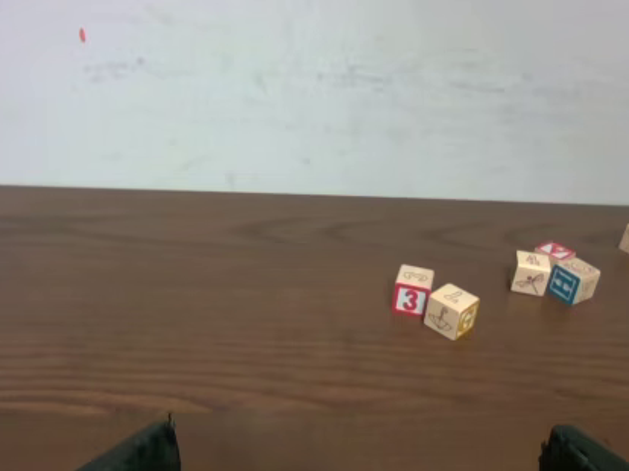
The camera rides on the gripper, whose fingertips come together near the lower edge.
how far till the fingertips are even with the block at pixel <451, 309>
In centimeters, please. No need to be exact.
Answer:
I'd say 26 cm.
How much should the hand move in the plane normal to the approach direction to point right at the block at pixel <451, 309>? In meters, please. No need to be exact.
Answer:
Move the gripper 0.07 m to the right and 0.12 m down.
